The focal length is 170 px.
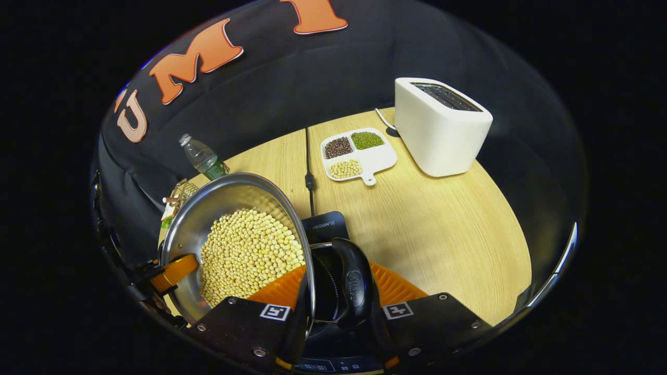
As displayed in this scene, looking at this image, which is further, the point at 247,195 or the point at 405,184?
the point at 405,184

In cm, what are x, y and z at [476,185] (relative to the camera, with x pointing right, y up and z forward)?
(25.2, 1.3, 21.5)

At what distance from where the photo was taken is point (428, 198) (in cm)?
23.0

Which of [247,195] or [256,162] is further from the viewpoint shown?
[256,162]

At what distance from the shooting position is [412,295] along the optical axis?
2.93 inches

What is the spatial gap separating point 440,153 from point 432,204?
8.8 cm

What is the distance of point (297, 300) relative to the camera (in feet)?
0.255

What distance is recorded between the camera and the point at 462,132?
0.164 m

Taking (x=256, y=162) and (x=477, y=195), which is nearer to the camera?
(x=477, y=195)

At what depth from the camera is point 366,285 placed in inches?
3.58

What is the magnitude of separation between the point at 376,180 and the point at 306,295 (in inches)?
9.01

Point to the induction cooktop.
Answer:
[323, 226]

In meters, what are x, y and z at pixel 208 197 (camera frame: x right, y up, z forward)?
(-0.172, -0.009, 0.180)

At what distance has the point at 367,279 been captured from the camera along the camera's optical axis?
0.094 m

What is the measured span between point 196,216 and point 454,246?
37.1 cm

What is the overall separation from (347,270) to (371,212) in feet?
0.491

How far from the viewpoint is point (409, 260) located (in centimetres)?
18.6

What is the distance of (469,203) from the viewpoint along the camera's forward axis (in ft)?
0.664
